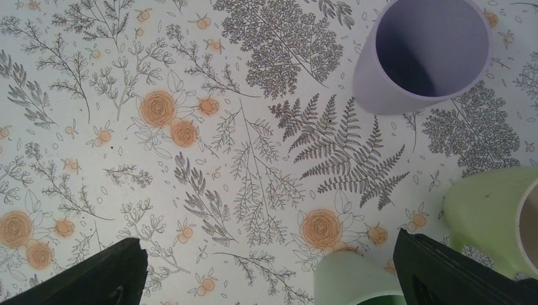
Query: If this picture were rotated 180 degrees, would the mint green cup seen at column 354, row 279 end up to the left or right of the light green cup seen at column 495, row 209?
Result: right
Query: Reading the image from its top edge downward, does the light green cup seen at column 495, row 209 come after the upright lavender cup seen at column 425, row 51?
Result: yes
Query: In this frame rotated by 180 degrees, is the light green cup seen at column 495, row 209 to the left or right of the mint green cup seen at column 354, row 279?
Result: left
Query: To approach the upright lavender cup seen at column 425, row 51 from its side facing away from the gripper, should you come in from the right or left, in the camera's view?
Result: right
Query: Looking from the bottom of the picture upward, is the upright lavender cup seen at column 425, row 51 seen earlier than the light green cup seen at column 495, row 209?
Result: no
